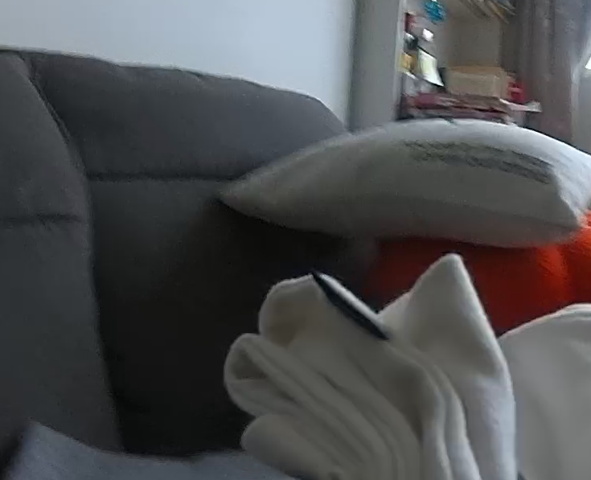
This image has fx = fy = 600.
**Question:** Which one is closer up, the spot at pixel 186,120 or the spot at pixel 243,14?
**Answer:** spot at pixel 186,120

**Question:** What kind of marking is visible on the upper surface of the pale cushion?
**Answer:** Dark, blurry printed lines

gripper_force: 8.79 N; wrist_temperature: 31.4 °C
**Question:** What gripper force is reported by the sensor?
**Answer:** 8.79 N

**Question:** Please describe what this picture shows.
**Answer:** The picture shows a dark grey sofa with folded white fabric in front of it, a pale cushion resting on something orange-red, and cluttered shelves in the background.

